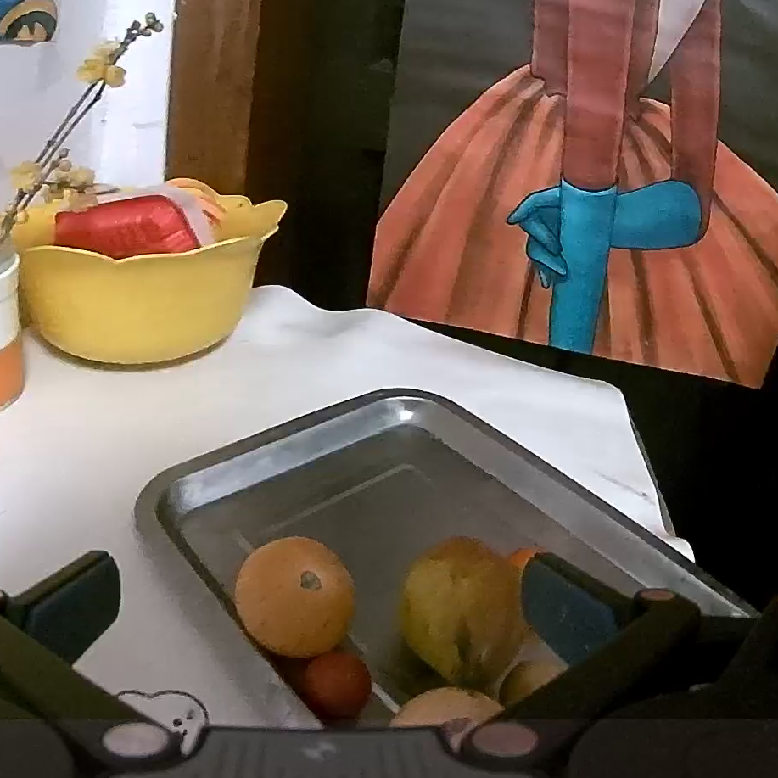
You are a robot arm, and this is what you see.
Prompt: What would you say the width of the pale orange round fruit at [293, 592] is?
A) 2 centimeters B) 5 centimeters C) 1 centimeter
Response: B) 5 centimeters

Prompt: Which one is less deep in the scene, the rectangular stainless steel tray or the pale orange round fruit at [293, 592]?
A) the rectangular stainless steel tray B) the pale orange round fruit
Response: B) the pale orange round fruit

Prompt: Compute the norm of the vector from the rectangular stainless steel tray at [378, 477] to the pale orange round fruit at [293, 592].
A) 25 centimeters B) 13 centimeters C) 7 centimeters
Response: B) 13 centimeters

